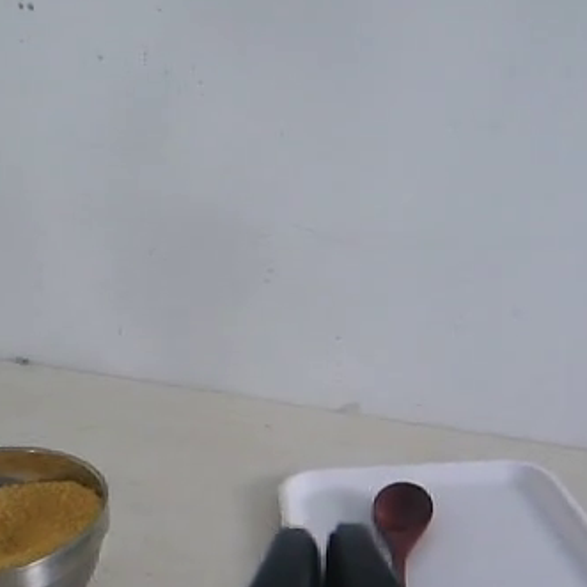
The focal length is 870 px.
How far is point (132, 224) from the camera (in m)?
0.75
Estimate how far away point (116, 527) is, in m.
0.57
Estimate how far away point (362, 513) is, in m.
0.59
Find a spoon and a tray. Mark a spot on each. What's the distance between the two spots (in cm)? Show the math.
Spoon: pixel (399, 508), depth ≈ 57.7 cm
Tray: pixel (515, 577), depth ≈ 53.1 cm
Gap across the image ≈ 7.4 cm
Depth gap = 57.7 - 53.1 = 4.6 cm
Distance = √(gap across the image² + depth gap²) = √(7.4² + 4.6²) = 8.7 cm
